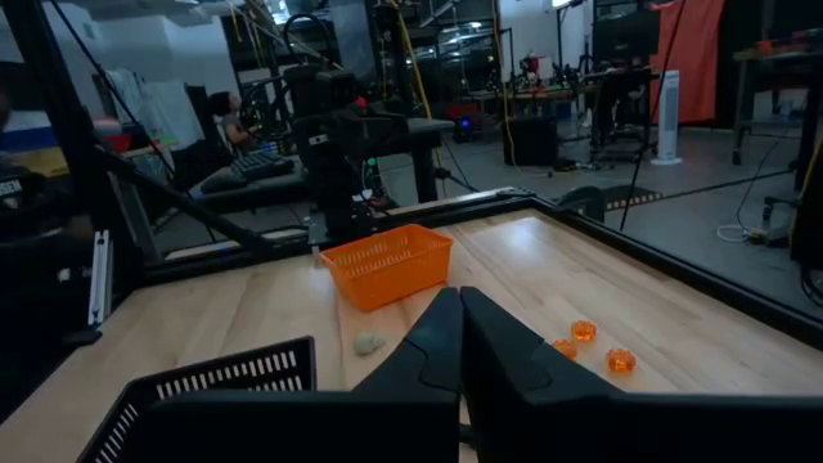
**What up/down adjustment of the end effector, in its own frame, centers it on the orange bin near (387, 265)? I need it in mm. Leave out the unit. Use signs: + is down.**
157

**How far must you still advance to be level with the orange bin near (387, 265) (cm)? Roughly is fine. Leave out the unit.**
36

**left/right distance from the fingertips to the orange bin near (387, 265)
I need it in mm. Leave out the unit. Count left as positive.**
46

